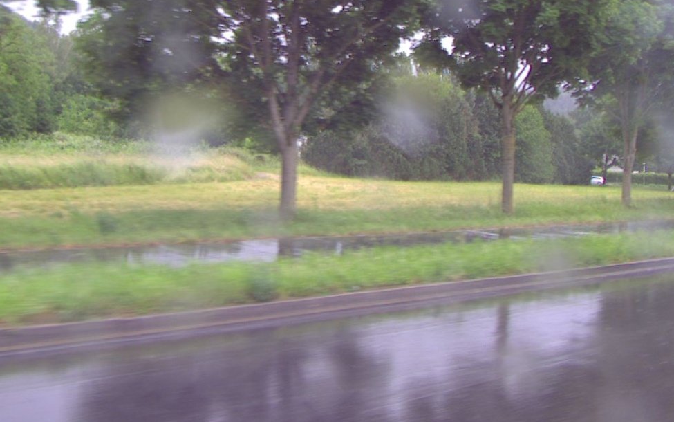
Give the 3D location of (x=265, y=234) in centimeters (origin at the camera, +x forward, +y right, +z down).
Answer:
(1353, -145, 46)

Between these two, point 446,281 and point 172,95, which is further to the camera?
point 172,95

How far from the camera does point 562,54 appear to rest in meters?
21.3

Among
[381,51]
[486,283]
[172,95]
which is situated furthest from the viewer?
[381,51]

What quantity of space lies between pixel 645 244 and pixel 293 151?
7789mm

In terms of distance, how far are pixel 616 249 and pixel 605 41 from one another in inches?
398

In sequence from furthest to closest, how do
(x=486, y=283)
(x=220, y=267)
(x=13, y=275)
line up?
(x=486, y=283) > (x=220, y=267) > (x=13, y=275)

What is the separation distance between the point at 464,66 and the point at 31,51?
51215 mm

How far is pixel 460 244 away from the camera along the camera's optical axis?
37.2ft

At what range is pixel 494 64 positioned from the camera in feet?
73.5

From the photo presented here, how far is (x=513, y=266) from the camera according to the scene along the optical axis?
10.9m

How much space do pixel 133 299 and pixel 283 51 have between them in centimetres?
1061

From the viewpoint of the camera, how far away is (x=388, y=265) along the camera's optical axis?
9406 millimetres

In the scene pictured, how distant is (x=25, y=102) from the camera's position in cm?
6608

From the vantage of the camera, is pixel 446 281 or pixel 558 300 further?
pixel 558 300

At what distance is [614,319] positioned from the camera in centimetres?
3028

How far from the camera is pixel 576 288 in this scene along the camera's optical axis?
41.1 feet

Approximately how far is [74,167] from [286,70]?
15.1 metres

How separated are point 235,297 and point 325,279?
1.36 m

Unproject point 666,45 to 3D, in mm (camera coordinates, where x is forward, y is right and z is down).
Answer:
(27305, 12555, -6132)

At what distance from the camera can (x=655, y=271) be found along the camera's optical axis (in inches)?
580

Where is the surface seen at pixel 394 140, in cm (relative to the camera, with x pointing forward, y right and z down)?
(6826, 553, -675)

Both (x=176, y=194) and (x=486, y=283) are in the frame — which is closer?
(x=486, y=283)
